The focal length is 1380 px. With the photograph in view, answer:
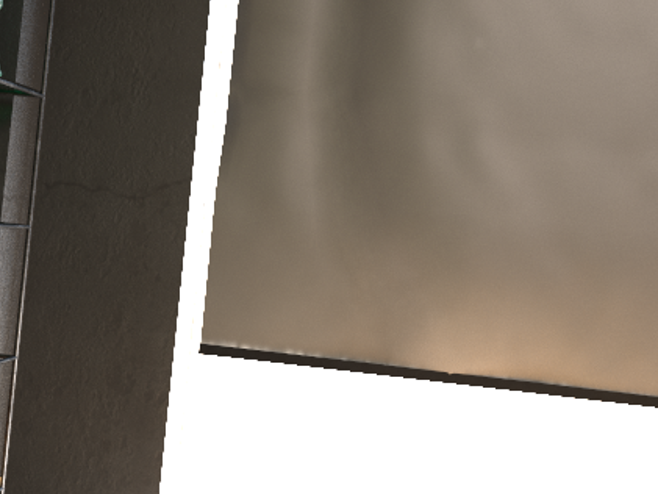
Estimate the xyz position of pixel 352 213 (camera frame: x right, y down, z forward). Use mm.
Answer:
(62, -92, 3775)

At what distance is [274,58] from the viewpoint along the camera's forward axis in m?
3.78

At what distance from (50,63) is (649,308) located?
1.76m

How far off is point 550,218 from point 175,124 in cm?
105

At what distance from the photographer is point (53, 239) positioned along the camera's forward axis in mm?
3825

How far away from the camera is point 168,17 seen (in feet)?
12.5

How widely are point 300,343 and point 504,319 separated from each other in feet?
1.80

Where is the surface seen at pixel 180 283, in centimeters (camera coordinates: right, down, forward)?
(-41, 10, 380)

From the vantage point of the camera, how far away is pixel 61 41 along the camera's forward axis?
3819mm

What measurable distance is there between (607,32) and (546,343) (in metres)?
0.84

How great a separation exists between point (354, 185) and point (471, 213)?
325 mm

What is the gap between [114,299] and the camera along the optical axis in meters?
3.81

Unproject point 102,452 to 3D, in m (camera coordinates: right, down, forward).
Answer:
(-0.63, 0.57, 3.82)

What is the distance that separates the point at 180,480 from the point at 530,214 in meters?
1.30

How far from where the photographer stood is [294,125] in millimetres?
3777

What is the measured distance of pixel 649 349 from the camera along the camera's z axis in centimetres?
372

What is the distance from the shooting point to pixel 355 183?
3.77 metres

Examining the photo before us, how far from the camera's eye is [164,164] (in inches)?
150
